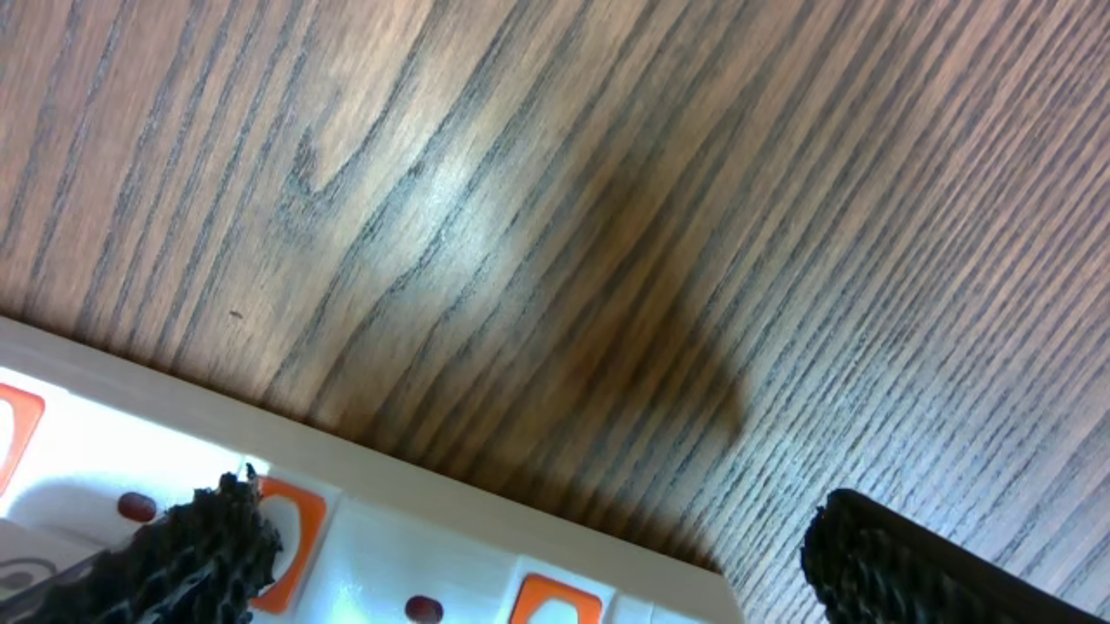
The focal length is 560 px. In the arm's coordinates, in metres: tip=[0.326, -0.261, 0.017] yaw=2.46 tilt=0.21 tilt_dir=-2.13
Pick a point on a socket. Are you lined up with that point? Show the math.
Socket: pixel (434, 555)
Spot straight below the gripper: (553, 448)
Offset right in the picture ≈ -0.022 m
Offset up in the picture ≈ -0.011 m
Picture right, in the arm's axes = (cos(yaw), sin(yaw)) = (cos(2.46), sin(2.46)) = (-0.777, 0.630)
Picture up, in the arm's axes = (-sin(yaw), cos(yaw)) = (-0.630, -0.777)
Move = offset right * picture right + offset up * picture up = -0.022 * (-0.777, 0.630) + (-0.011) * (-0.630, -0.777) = (0.024, -0.005) m
Target = tip + move = (0.326, -0.261) + (0.024, -0.005) = (0.350, -0.266) m
Length of the move = sqrt(0.024^2 + (-0.005)^2) = 0.025 m
Lined up (within 0.02 m)? 0.025 >= 0.02, so no
